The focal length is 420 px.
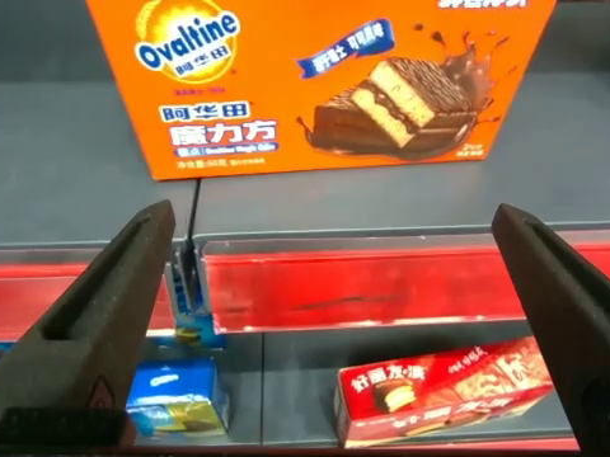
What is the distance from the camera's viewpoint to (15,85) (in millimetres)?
275

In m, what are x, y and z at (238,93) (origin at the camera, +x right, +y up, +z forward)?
(-0.029, 0.060, 0.183)

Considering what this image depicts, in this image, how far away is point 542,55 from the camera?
11.60 inches

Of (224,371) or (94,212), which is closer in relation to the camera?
(94,212)

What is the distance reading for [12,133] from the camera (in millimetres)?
245

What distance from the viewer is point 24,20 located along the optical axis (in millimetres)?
328

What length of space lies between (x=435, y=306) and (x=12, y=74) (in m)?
0.31

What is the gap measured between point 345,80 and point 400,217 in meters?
0.07

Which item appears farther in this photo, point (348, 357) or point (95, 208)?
point (348, 357)

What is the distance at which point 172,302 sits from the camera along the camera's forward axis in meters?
0.20

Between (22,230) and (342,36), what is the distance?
0.571ft

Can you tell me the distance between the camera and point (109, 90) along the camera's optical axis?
10.65 inches

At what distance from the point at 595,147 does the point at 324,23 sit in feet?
0.58

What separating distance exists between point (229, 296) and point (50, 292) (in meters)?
0.09

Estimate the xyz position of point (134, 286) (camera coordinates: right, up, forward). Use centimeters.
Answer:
(-3.8, -1.3, 9.3)

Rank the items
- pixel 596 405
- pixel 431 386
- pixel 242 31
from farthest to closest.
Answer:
pixel 431 386, pixel 242 31, pixel 596 405

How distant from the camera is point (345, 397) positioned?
437 millimetres

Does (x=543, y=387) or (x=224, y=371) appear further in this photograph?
(x=224, y=371)

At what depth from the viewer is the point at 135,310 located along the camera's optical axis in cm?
9.3

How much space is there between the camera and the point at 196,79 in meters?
0.18

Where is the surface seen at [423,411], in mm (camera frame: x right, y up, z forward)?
(125, -193, 434)

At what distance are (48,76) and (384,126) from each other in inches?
9.17

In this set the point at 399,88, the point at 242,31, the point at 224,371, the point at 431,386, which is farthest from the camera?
the point at 224,371
